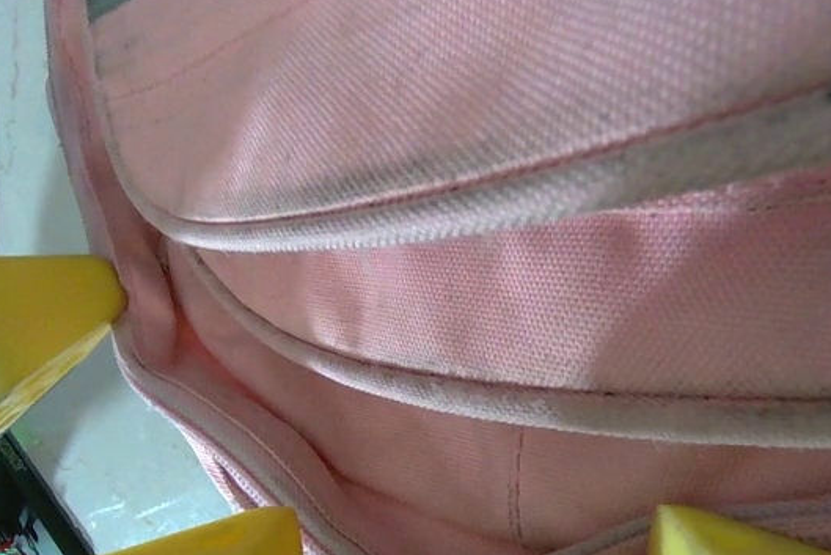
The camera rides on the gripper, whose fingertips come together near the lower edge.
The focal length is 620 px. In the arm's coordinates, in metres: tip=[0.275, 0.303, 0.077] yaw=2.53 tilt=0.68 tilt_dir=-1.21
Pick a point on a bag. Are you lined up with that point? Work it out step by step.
Bag: at (512, 247)
Going straight down, the gripper lands at: (519, 508)
Gap right in the picture: about 0.008 m
Gap up in the picture: about 0.045 m
Picture right, in the arm's axes = (cos(yaw), sin(yaw)) = (cos(2.53), sin(2.53)) = (-0.819, 0.574)
Picture up, in the arm's axes = (-sin(yaw), cos(yaw)) = (-0.574, -0.819)
Move = gap right * picture right + gap up * picture up = 0.008 * (-0.819, 0.574) + 0.045 * (-0.574, -0.819) = (-0.032, -0.032) m
Goal = tip + move = (0.275, 0.303) + (-0.032, -0.032) = (0.243, 0.271) m
Distance to move = sqrt((-0.032)^2 + (-0.032)^2) = 0.045 m
Lined up (within 0.02 m)? 0.045 >= 0.02, so no
